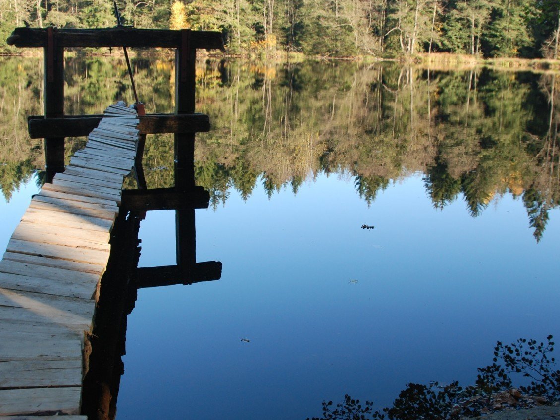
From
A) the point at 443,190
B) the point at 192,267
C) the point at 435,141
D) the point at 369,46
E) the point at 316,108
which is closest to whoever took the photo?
the point at 192,267

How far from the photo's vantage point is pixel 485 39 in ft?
171

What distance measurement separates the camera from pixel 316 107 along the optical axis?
25899 millimetres

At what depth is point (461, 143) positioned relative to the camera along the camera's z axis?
1936 cm

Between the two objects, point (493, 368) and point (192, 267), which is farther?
point (192, 267)

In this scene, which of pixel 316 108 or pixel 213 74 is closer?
pixel 316 108

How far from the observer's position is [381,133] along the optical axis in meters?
20.9

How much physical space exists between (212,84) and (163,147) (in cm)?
1679

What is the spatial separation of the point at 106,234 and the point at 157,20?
2050 inches

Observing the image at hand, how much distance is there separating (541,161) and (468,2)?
36.7 meters

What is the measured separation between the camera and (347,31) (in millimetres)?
53129

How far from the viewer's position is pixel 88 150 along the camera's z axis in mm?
10263

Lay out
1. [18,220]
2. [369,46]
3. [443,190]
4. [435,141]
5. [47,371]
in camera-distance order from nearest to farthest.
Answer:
[47,371] → [18,220] → [443,190] → [435,141] → [369,46]

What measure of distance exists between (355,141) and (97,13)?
39676 millimetres

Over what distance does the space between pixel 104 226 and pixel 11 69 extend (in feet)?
119

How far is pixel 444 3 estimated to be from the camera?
53598 mm

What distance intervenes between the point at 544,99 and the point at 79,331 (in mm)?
28308

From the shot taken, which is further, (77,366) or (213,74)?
(213,74)

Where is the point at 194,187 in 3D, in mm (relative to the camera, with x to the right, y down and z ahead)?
(-1464, -381, 12315)

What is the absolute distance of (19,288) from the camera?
4.79 m

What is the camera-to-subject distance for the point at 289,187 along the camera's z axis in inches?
556

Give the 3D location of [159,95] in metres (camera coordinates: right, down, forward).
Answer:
(-4.65, -4.40, 27.85)

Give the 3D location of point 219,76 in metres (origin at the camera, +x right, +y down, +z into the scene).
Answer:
(-3.27, -7.17, 38.89)
